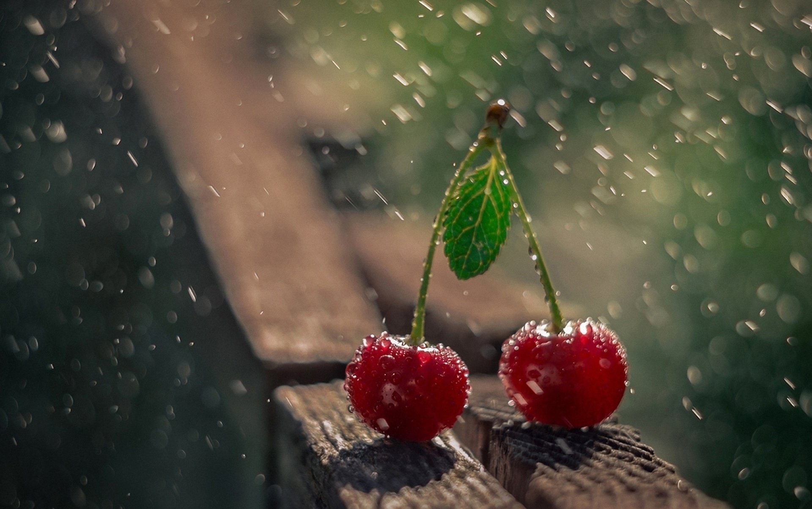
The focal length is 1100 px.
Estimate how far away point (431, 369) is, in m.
0.19
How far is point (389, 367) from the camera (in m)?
0.19
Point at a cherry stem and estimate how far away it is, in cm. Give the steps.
Position in the image: (437, 227)
Edges: (408, 342), (486, 121)
Apparent size = √((486 - 408)² + (342 - 121)²) = 234 px
Physical size ≈ 4.1 cm
Depth = focal length · physical size / apparent size = 1100 · 4.1 / 234 = 19.3 cm
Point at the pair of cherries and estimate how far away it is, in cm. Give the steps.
Position in the image: (529, 355)
Edges: (451, 426), (507, 104)
Apparent size = √((507 - 451)² + (426 - 104)²) = 327 px
Physical size ≈ 5.8 cm
Depth = focal length · physical size / apparent size = 1100 · 5.8 / 327 = 19.5 cm
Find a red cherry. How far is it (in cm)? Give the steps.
Position in the image: (406, 388)
Edges: (346, 370), (466, 401)
Apparent size = √((466 - 346)² + (401 - 370)²) = 124 px
Physical size ≈ 2.2 cm
Depth = focal length · physical size / apparent size = 1100 · 2.2 / 124 = 19.5 cm
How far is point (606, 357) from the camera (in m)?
0.20
